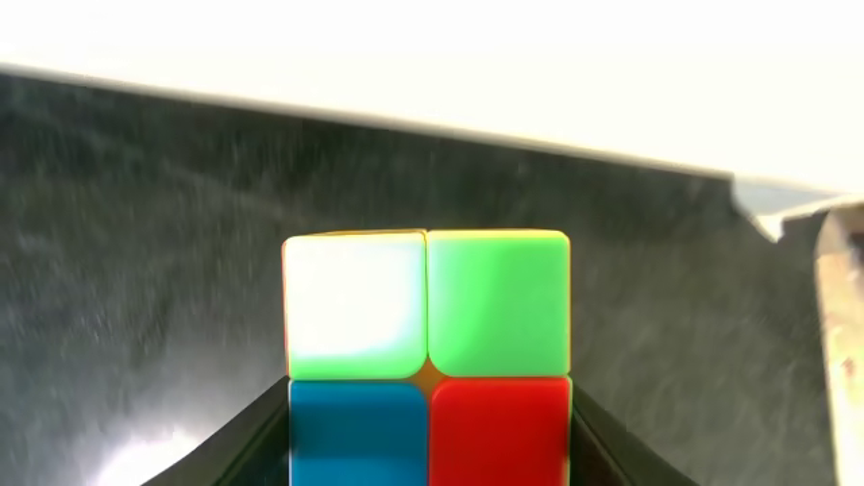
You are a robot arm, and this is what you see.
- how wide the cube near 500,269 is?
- roughly 0.03 m
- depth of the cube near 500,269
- 0.08 m, roughly.
